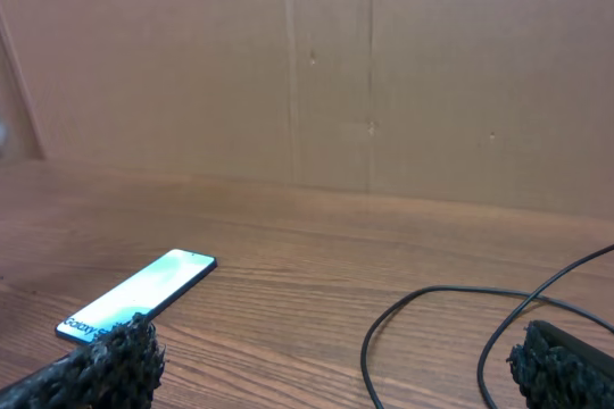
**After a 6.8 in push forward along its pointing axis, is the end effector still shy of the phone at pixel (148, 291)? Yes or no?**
yes

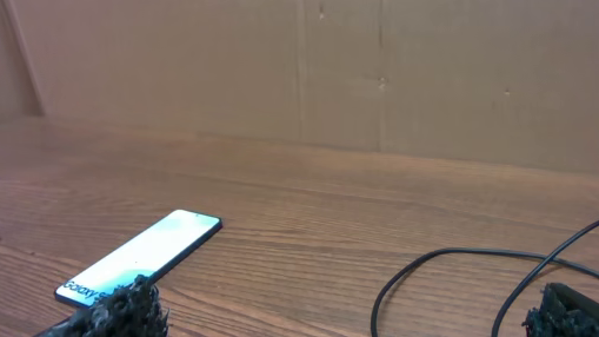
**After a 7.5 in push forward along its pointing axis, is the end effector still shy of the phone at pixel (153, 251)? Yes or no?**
yes

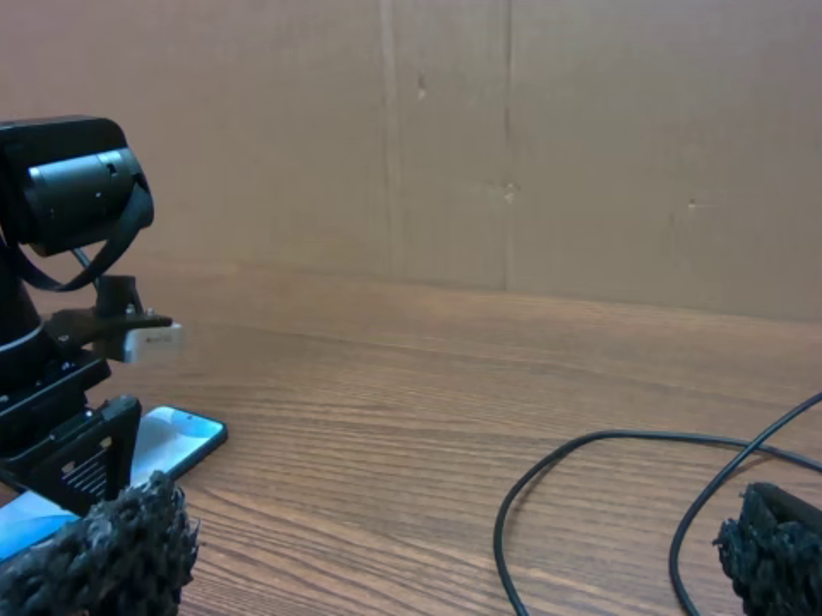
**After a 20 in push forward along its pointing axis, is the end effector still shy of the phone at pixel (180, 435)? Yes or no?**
no

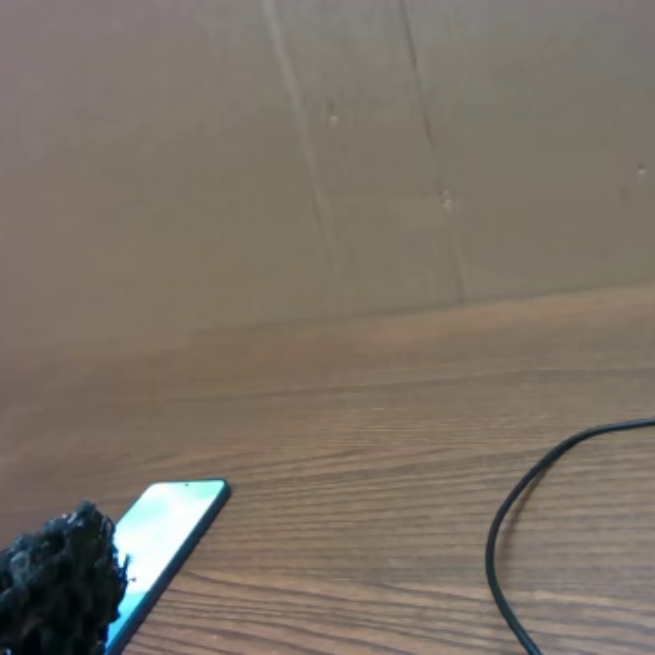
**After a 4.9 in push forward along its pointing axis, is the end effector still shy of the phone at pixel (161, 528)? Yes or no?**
yes

